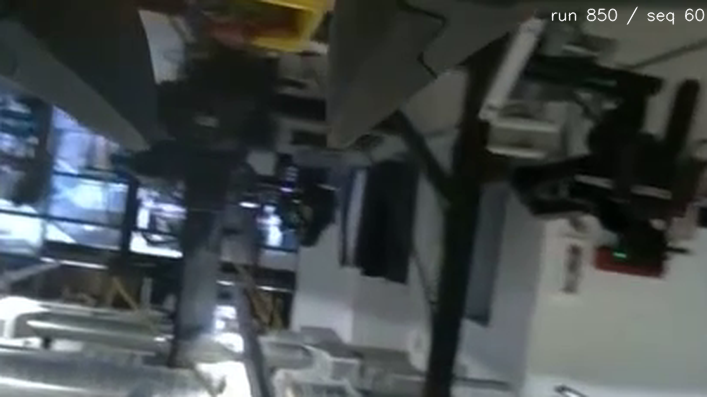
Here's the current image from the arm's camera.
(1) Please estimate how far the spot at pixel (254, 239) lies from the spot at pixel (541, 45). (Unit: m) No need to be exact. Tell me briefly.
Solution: My estimate is 4.5 meters.
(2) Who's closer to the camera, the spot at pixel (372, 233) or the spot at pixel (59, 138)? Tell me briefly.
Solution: Going with the spot at pixel (59, 138).
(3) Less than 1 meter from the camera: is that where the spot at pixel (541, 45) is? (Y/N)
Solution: Y
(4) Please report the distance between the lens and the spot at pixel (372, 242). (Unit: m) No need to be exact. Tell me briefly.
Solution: 5.6 meters, roughly.
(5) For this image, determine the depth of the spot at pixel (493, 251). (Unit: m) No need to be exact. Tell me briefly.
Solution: The camera is 5.7 meters from the spot at pixel (493, 251).
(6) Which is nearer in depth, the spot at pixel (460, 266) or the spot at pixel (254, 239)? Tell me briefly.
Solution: The spot at pixel (460, 266) is closer to the camera.
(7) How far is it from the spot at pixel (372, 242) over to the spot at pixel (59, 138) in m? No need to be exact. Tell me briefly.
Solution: About 3.1 meters apart.
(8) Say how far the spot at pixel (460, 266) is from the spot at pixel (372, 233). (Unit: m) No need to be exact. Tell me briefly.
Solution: Approximately 4.8 meters.
